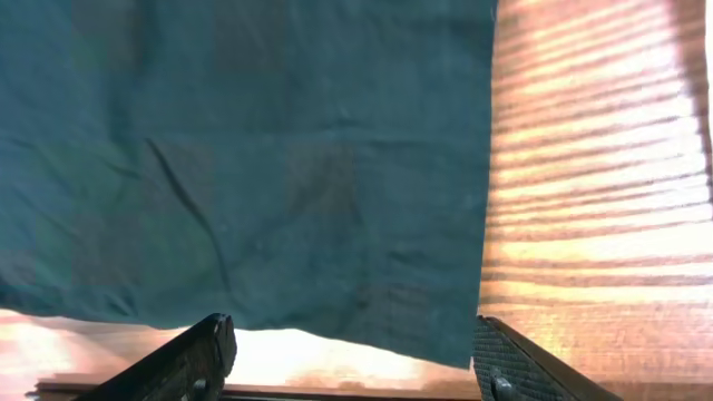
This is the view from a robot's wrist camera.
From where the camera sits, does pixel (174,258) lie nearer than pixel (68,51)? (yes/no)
No.
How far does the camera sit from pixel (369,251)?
206 millimetres.
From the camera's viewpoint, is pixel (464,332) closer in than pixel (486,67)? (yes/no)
No.
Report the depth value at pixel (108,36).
185 millimetres.
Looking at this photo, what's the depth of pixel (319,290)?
235 millimetres.
